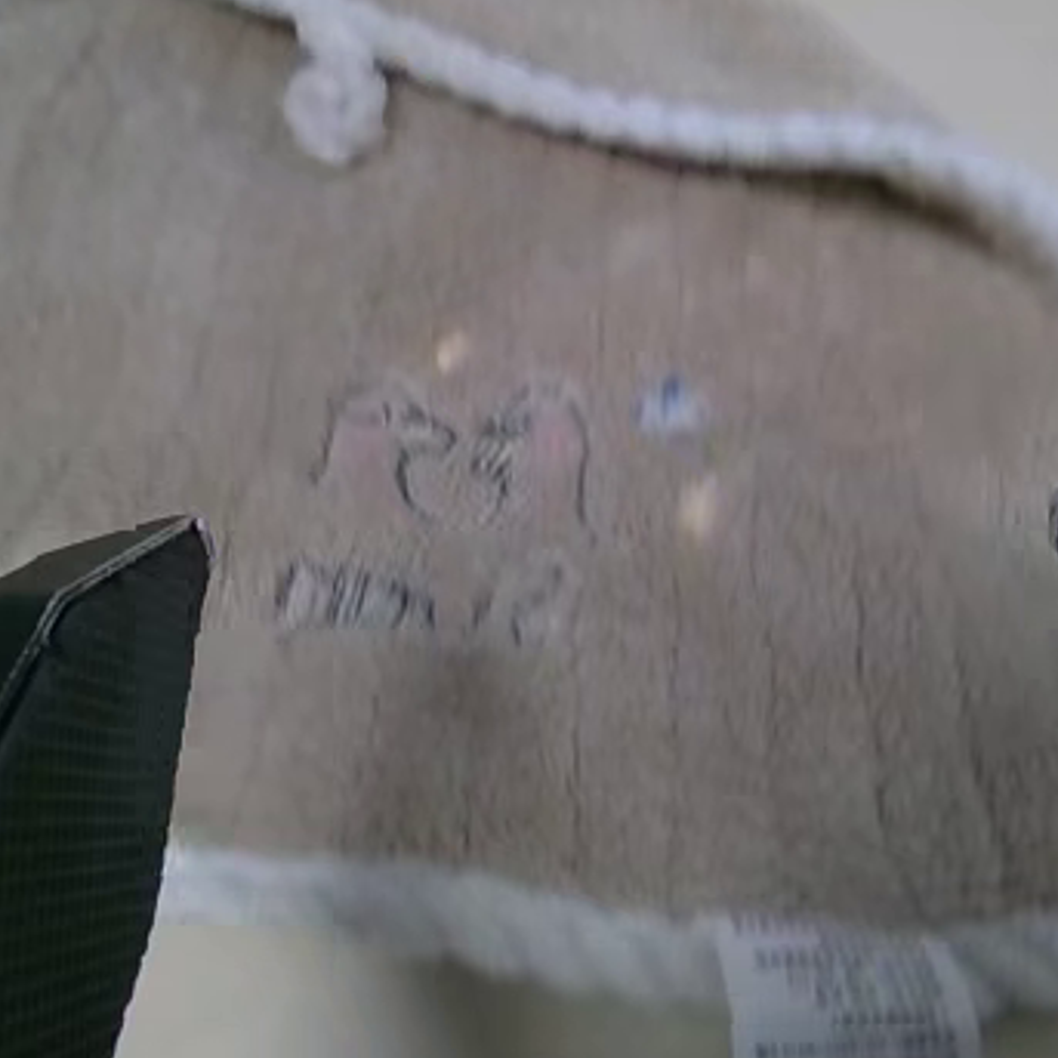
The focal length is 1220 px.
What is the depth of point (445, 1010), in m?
0.125
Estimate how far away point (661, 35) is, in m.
0.236
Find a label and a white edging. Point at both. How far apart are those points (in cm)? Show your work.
Label: pixel (855, 1034), depth ≈ 12.5 cm
White edging: pixel (1034, 960), depth ≈ 13.0 cm
Offset in the image plane ≈ 2.1 cm
Depth offset = 13.0 − 12.5 = 0.5 cm
Straight-line distance = √(offset in the image plane² + depth offset²) = √(2.1² + 0.5²) = 2.2 cm
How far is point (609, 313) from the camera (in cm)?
18.9
